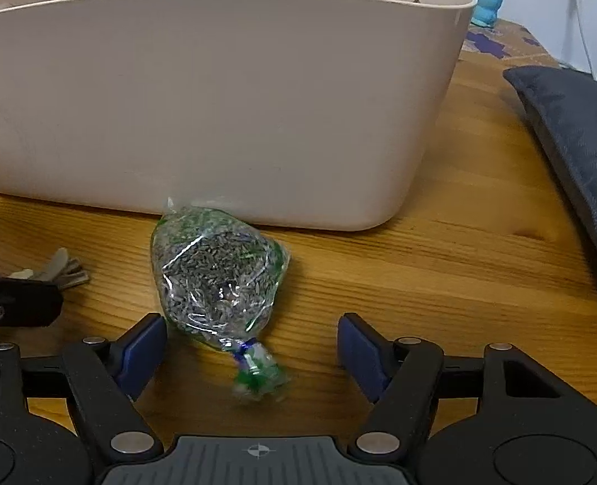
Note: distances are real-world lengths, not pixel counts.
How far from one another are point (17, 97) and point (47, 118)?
17 millimetres

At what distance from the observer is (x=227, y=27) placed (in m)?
0.114

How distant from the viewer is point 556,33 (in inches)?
20.48

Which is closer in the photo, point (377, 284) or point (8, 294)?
point (8, 294)

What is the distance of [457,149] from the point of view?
0.267m

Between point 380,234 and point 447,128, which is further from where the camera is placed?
point 447,128

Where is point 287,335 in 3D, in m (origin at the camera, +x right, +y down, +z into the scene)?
(-0.004, 0.038, 0.169)

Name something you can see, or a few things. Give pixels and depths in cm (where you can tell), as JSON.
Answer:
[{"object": "large beige plastic bin", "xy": [171, 101], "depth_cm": 13.7}, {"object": "green knot", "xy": [216, 280], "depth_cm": 13.6}, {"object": "blue figurine", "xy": [486, 0], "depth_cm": 44.1}, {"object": "white tag", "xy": [54, 272]}]

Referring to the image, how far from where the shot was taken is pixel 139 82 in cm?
13.1

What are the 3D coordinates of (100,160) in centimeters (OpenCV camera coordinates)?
(-8.5, -3.5, 16.3)

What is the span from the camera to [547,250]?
0.211 metres

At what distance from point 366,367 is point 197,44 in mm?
110

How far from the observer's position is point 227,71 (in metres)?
0.127

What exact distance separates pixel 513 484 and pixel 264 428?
110mm

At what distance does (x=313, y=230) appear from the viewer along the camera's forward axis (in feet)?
0.673

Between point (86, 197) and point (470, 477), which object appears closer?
point (470, 477)

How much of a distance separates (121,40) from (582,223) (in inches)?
10.86

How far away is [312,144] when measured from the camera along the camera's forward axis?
0.152 meters
